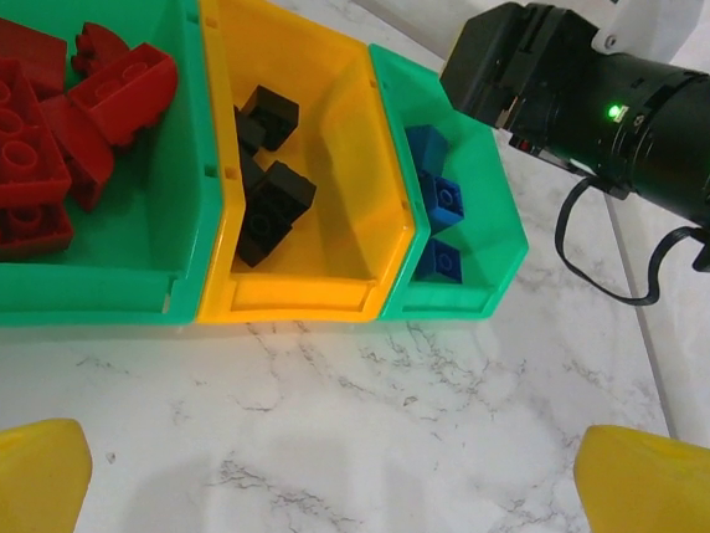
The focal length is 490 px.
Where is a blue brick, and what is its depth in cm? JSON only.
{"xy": [426, 142], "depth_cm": 37.5}
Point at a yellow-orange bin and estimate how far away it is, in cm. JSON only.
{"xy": [258, 42], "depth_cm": 29.4}
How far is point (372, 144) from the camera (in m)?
0.301
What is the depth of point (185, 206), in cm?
22.7
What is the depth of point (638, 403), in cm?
54.9
